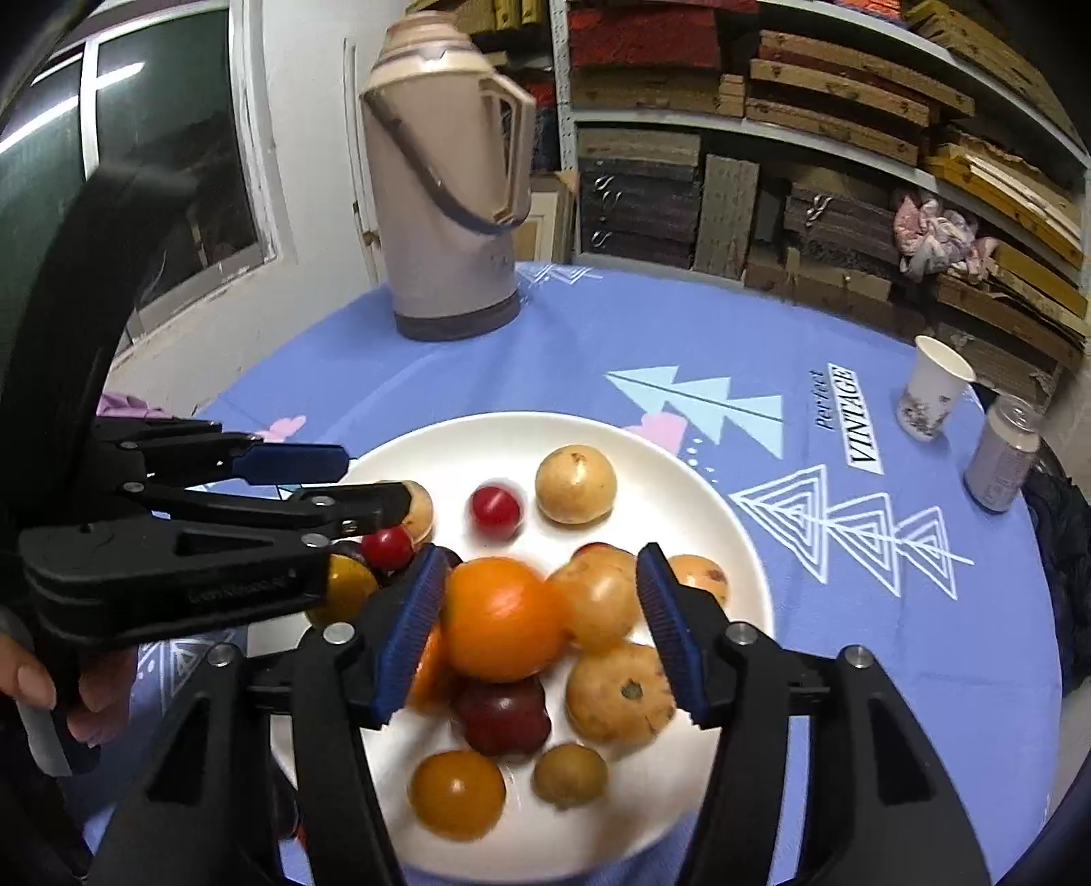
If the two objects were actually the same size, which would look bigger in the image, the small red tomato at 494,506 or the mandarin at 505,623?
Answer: The mandarin.
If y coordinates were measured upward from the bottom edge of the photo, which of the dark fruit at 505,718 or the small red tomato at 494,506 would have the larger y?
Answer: The small red tomato.
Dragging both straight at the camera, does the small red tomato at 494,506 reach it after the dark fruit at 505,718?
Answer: Yes.
